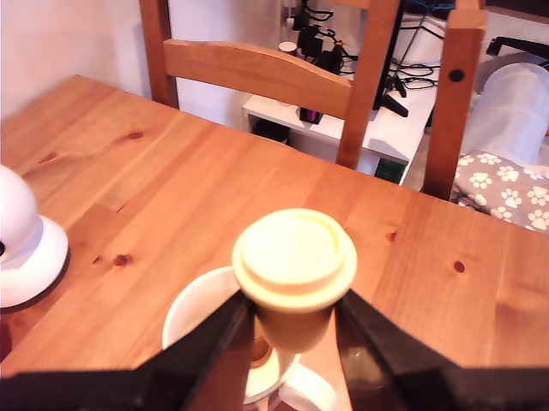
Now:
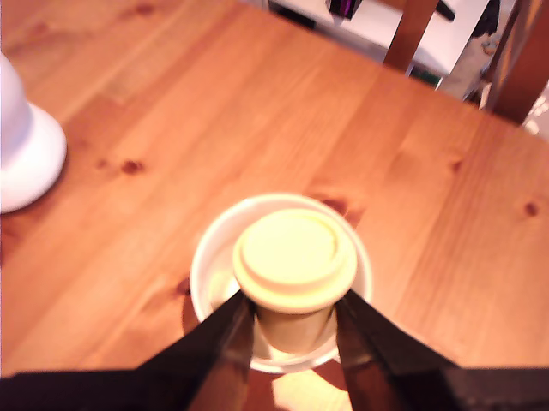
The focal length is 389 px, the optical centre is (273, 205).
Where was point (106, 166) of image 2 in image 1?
[101, 261]
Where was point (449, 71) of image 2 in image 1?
[410, 158]
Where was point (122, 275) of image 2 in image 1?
[112, 351]
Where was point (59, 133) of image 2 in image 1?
[63, 237]
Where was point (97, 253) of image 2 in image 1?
[91, 335]
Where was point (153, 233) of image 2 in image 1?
[139, 313]
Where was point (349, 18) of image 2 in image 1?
[316, 123]
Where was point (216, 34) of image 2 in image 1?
[193, 149]
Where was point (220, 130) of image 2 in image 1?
[195, 223]
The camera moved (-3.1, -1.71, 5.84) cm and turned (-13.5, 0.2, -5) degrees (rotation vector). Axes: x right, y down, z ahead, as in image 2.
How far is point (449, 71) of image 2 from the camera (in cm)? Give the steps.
Same point in image 1: (410, 158)
Lens distortion: small
With the camera's turn undone = (410, 158) rotated by (13.5, -0.2, 5) degrees = (424, 74)
Shift in x = 424 - 449 = -25 px
Pixels from centre = 424 - 273 = 151 px
Depth = (focal length * move right - pixels from centre * move ahead) / shift = (389 * (-3.1) - 151 * 5.84) / (-25) = (-1205.9 - 881.84) / (-25) = -2087.74 / (-25) = 83.5 cm
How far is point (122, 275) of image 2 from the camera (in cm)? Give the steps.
Same point in image 1: (112, 351)
Lens distortion: small
With the camera's turn undone = (112, 351) rotated by (13.5, -0.2, 5) degrees = (111, 240)
Shift in y = 240 - 275 = -35 px
Pixels from centre = 240 - 205 = 35 px
Depth = (focal length * move down - pixels from centre * move ahead) / shift = (389 * (-1.71) - 35 * 5.84) / (-35) = (-665.19 - 204.4) / (-35) = -869.59 / (-35) = 24.8 cm
